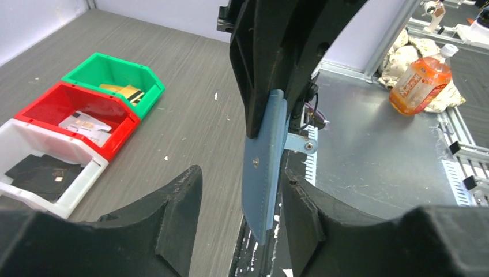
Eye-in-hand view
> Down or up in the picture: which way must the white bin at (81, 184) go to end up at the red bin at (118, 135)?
up
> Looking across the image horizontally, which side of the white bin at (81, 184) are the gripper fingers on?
right
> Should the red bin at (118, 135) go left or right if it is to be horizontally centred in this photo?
right
